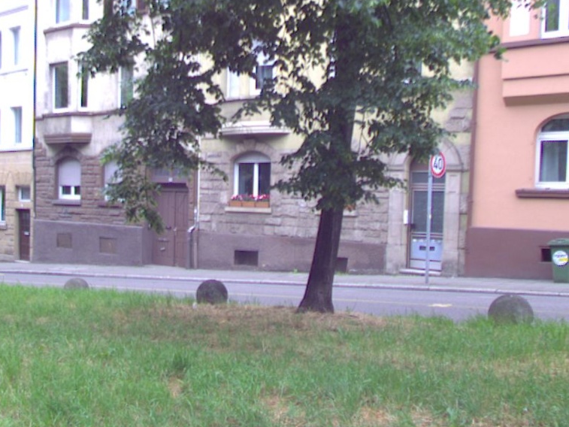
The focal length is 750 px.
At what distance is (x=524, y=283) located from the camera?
1708cm

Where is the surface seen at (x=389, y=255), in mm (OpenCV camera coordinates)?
(2662, 1048, 19842)

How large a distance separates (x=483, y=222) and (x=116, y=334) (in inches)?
493

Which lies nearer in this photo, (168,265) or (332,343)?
(332,343)

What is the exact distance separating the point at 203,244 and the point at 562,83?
11.4 metres

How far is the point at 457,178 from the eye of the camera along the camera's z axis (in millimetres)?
18835

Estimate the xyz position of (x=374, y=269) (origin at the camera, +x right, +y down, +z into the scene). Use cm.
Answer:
(231, 142, 2000)

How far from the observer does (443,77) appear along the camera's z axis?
698 cm

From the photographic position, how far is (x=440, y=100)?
301 inches

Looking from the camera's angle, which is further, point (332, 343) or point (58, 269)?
point (58, 269)

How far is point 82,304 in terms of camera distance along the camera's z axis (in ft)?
33.9

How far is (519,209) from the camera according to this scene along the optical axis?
18.0 meters

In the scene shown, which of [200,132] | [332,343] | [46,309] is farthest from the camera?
[46,309]

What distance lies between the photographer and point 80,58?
7.44 m

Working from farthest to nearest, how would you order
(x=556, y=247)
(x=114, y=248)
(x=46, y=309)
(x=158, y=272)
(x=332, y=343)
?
(x=114, y=248) → (x=158, y=272) → (x=556, y=247) → (x=46, y=309) → (x=332, y=343)

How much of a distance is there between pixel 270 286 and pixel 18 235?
50.9ft

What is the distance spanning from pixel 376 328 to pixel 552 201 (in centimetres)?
1074

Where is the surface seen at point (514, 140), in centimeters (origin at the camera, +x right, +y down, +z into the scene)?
(524, -163, 1807)

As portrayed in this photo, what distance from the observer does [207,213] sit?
23.7 metres

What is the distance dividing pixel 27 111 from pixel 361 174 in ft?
79.5

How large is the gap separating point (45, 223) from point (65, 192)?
1.57 m

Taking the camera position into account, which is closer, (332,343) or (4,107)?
(332,343)

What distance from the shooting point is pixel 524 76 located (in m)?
17.7
